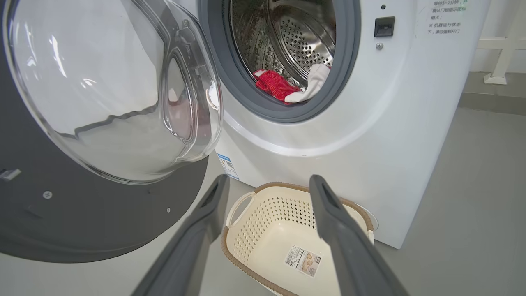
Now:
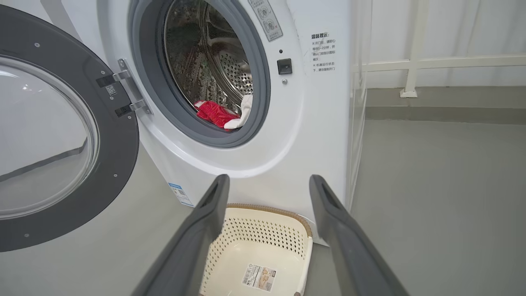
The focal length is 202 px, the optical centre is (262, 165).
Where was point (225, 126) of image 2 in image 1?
[286, 99]
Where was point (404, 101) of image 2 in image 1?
[490, 88]
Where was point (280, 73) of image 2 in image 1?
[376, 35]
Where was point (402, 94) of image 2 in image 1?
[487, 80]
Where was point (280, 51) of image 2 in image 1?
[382, 6]
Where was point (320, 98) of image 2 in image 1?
[427, 69]
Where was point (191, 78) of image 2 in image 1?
[249, 45]
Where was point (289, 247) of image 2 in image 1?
hidden
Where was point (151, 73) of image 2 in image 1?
[215, 36]
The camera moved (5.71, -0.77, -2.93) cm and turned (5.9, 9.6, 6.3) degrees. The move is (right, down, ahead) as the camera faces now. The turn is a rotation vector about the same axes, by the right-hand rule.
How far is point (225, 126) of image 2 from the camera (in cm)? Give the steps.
Same point in image 1: (286, 99)
Lens distortion: small
With the camera's turn undone = (286, 99) rotated by (-5.9, -9.6, -6.3) degrees = (246, 121)
Disparity in x = 246 - 225 = 21 px
Pixels from centre = 246 - 262 = -16 px
Depth = (focal length × move right - pixels from centre × move ahead) / disparity = (202 × 5.71 - (-16) × (-2.93)) / 21 = (1153.42 - 46.88) / 21 = 1106.54 / 21 = 52.7 cm
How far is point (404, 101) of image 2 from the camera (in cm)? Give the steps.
Same point in image 1: (490, 88)
Lens distortion: too large to triangulate
Estimated depth ≈ 100.5 cm
